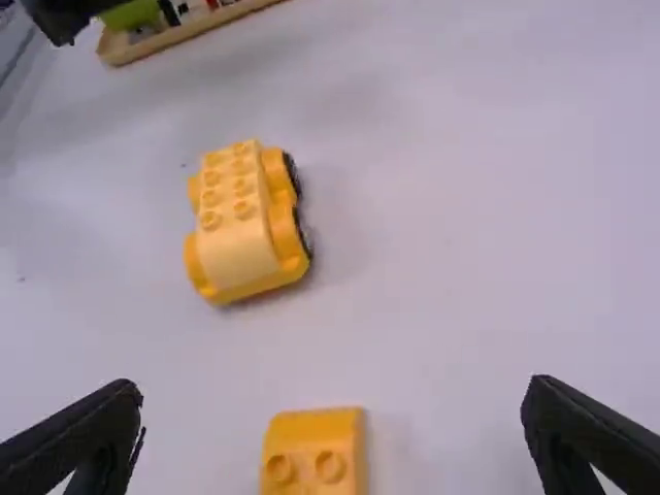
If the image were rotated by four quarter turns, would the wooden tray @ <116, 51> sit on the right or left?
left
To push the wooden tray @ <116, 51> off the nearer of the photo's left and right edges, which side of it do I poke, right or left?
right
